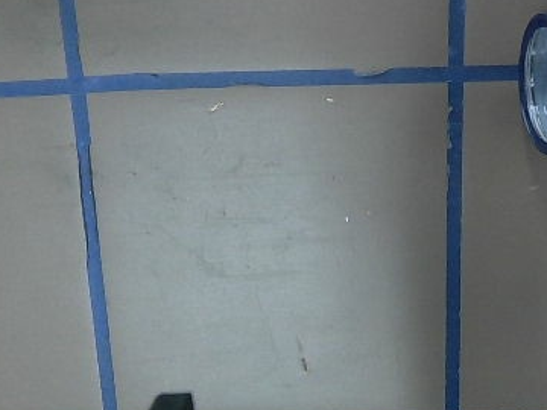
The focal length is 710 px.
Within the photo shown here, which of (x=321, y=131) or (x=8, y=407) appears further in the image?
(x=8, y=407)

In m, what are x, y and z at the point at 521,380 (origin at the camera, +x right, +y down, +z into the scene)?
(0.170, 0.121, 0.470)

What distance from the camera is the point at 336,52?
444 mm

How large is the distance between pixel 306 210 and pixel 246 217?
0.039 metres

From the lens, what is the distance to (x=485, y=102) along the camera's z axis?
43.8 cm

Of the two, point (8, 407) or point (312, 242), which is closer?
point (312, 242)

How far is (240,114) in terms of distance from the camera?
459 millimetres

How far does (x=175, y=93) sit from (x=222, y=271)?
119mm

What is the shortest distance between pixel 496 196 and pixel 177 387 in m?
0.255

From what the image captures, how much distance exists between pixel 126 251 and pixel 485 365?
0.254 metres

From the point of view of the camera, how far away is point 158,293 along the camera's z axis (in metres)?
0.490

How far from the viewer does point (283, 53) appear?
1.471ft

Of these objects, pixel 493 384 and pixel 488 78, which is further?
pixel 493 384

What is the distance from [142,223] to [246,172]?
78 millimetres

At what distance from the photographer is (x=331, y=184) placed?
46.0cm

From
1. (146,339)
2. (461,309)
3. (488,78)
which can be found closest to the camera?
(488,78)

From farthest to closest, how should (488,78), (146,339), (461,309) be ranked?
(146,339) > (461,309) > (488,78)

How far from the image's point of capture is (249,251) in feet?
1.562

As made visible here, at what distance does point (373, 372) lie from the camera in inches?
18.99

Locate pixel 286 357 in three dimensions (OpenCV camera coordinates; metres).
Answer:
(0.009, 0.105, 0.488)

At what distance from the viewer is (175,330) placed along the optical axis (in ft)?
1.618

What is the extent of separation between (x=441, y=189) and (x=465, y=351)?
114 mm

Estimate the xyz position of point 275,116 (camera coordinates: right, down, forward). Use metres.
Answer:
(0.002, -0.056, 0.457)
